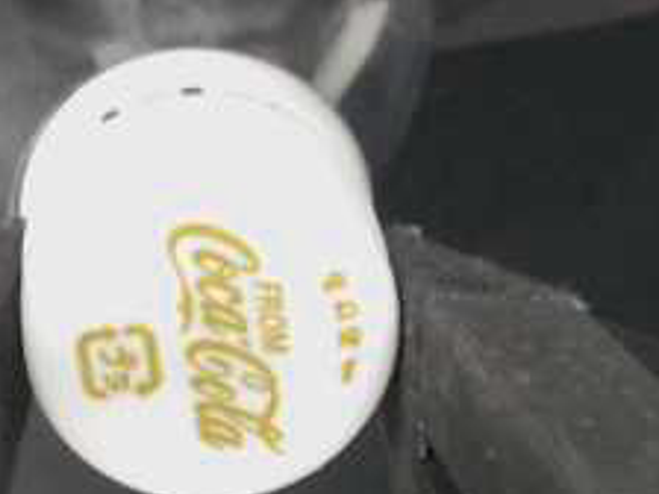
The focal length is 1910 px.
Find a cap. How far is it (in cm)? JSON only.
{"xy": [201, 316], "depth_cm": 14.2}
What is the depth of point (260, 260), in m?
0.141
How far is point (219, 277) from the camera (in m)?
0.141
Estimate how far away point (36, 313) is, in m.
0.142
